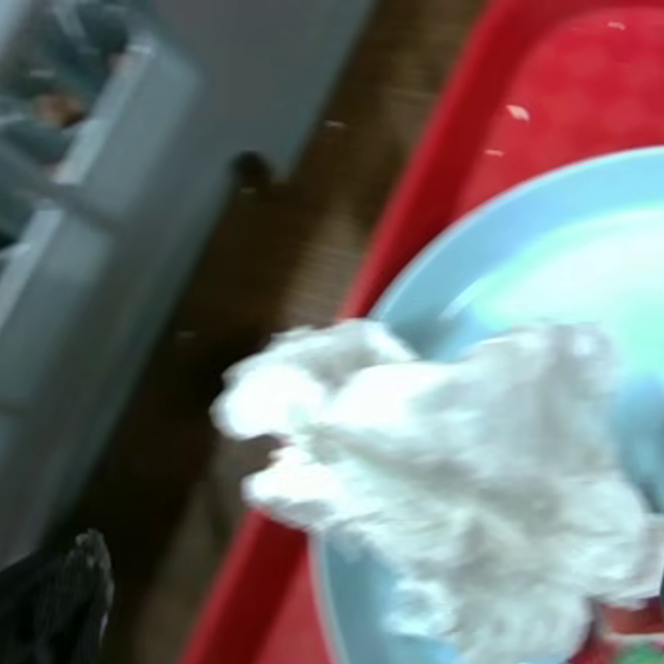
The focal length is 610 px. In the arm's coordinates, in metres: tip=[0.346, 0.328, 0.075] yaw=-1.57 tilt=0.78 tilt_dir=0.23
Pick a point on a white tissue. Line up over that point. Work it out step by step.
White tissue: pixel (442, 467)
Going straight down, the gripper lands at: (423, 557)
Error right in the image ~ 0.006 m
Error up in the image ~ 0.018 m
Image right, in the arm's axes = (cos(yaw), sin(yaw)) = (cos(-1.57), sin(-1.57)) = (0.001, -1.000)
Image up, in the arm's axes = (-sin(yaw), cos(yaw)) = (1.000, 0.001)
Move = error right * image right + error up * image up = 0.006 * (0.001, -1.000) + 0.018 * (1.000, 0.001) = (0.018, -0.006) m
Target = tip + move = (0.346, 0.328) + (0.018, -0.006) = (0.364, 0.322) m
Length of the move = sqrt(0.018**2 + (-0.006)**2) = 0.019 m
Lined up before the move (within 0.02 m)? 0.019 < 0.02, so yes
